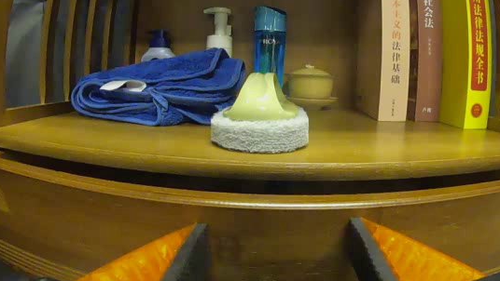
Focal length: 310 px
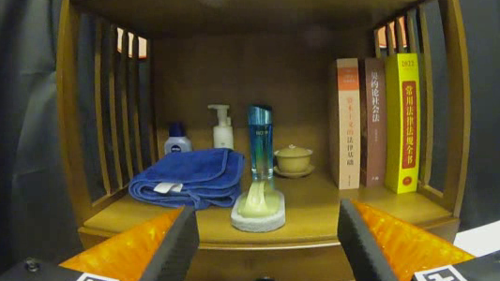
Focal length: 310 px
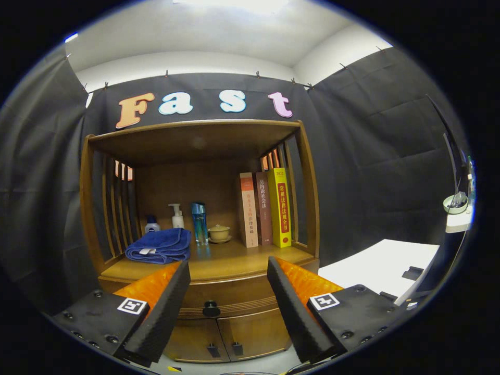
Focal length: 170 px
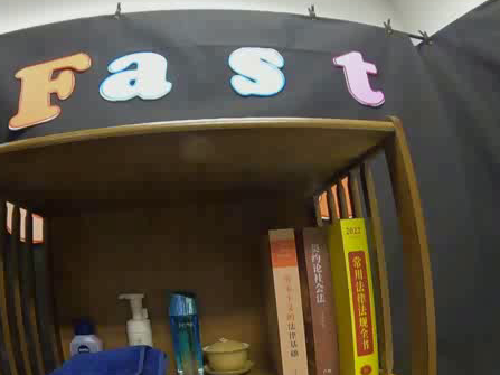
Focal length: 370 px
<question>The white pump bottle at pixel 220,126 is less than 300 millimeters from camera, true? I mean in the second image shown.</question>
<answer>nope</answer>
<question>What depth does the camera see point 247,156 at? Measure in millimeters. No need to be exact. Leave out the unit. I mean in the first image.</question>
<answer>221</answer>
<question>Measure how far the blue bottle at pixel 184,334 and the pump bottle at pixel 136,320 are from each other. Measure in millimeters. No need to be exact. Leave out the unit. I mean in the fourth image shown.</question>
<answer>101</answer>
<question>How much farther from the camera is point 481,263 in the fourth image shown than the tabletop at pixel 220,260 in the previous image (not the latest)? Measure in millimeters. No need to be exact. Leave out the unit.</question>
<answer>678</answer>
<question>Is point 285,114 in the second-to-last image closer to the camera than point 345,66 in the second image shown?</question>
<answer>nope</answer>
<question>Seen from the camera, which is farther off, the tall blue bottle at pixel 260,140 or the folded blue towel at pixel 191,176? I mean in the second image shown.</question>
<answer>tall blue bottle</answer>
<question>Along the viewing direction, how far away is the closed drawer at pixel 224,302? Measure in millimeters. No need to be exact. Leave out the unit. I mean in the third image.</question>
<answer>310</answer>
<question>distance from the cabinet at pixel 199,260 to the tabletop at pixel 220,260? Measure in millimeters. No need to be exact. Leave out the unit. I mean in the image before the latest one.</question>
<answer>63</answer>
